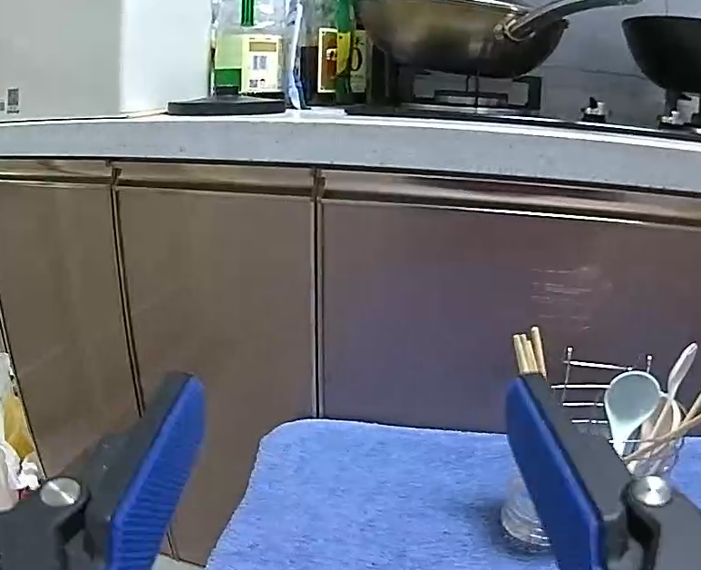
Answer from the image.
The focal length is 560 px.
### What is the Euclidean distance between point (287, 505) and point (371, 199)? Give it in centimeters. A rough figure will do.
31 centimeters

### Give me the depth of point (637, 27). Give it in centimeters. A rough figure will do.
66 centimeters

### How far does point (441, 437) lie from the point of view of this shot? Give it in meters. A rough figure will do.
0.60 meters

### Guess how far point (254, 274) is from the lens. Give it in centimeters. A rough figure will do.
61 centimeters

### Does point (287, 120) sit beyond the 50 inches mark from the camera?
No

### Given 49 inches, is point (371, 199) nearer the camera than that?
Yes

